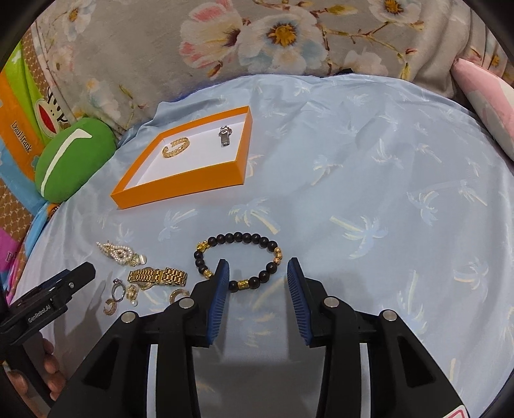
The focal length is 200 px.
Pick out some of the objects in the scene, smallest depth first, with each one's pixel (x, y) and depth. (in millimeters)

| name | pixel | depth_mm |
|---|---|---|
| black bead bracelet | [253, 282] | 134 |
| gold ring | [185, 293] | 143 |
| gold ring | [110, 302] | 147 |
| gold earring | [132, 291] | 152 |
| pearl bracelet | [122, 255] | 182 |
| orange box | [206, 165] | 276 |
| silver ring | [225, 133] | 315 |
| gold ring | [185, 141] | 363 |

